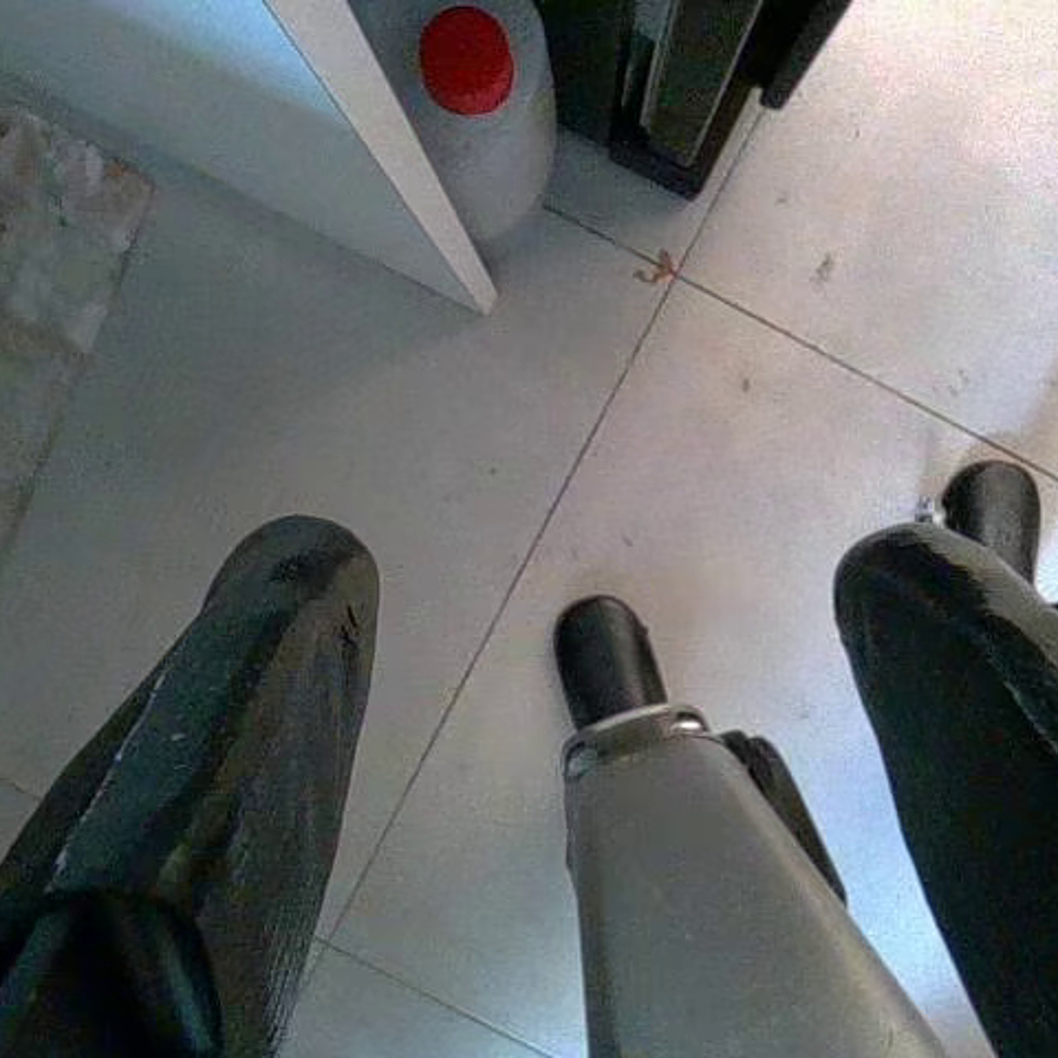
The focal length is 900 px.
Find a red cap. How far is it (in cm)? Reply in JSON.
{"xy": [474, 67], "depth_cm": 38.9}
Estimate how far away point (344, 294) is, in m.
0.626
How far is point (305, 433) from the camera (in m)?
0.638
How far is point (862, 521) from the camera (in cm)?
63.1
